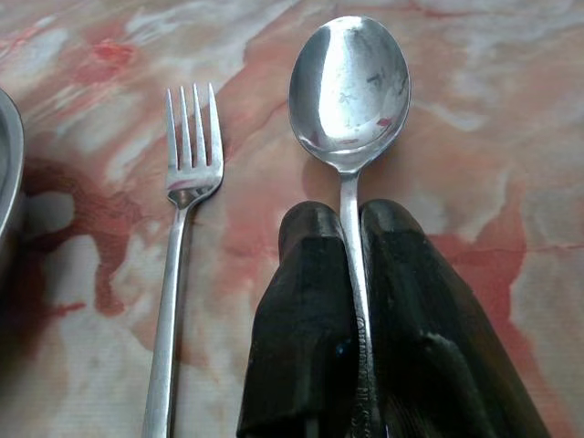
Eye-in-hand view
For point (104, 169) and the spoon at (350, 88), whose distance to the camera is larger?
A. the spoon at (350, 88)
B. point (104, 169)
B
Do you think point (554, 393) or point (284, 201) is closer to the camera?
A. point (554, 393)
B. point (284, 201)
A
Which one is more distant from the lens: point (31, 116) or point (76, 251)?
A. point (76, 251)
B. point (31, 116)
B
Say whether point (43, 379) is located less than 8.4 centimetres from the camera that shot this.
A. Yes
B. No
B
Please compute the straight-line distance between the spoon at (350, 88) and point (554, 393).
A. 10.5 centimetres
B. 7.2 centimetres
A
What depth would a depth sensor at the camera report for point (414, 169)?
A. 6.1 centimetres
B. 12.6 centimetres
B
